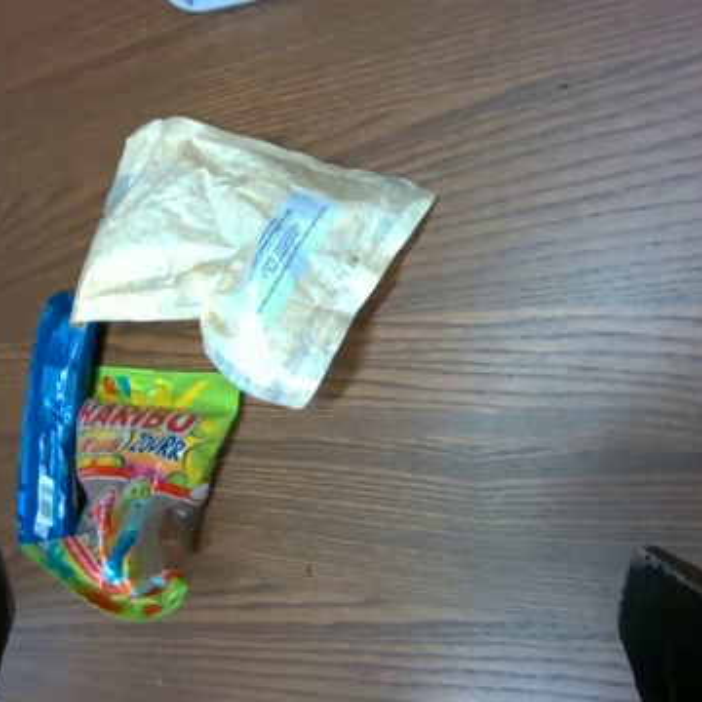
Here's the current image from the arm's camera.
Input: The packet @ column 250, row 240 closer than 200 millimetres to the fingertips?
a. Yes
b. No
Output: b
